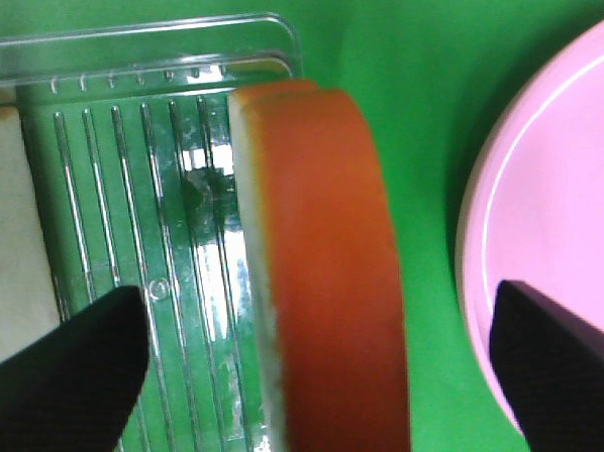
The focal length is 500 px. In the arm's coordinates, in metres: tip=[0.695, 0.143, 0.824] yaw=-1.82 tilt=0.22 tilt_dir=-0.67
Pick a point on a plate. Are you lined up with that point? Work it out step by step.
Plate: pixel (552, 215)
Going straight down, the gripper lands at: (318, 318)
Offset right in the image ≈ 0.108 m
Offset up in the image ≈ 0.008 m
Image right, in the arm's axes = (cos(yaw), sin(yaw)) = (cos(-1.82), sin(-1.82)) = (-0.247, -0.969)
Image up, in the arm's axes = (-sin(yaw), cos(yaw)) = (0.969, -0.247)
Move = offset right × image right + offset up × image up = 0.108 × (-0.247, -0.969) + 0.008 × (0.969, -0.247) = (-0.019, -0.107) m
New position = tip + move = (0.695, 0.143) + (-0.019, -0.107) = (0.676, 0.036) m
Distance to move = √((-0.019)² + (-0.107)²) = 0.109 m
Lined up (within 0.02 m)? 0.109 ≥ 0.02, so no
